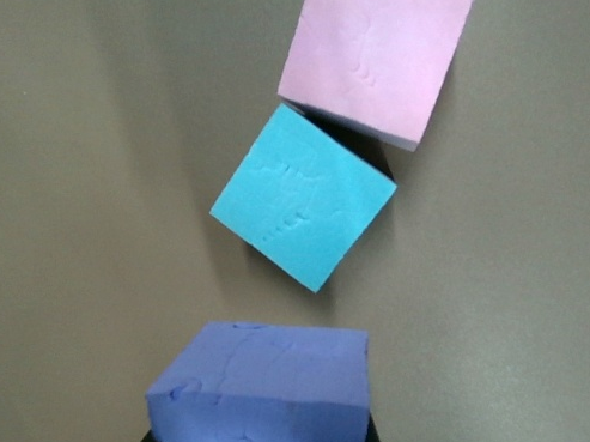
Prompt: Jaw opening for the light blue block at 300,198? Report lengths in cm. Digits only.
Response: 5.9

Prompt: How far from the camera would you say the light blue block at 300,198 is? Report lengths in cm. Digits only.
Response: 20.1

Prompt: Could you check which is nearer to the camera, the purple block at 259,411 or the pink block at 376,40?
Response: purple block

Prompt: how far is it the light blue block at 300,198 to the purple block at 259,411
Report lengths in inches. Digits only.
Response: 4.2

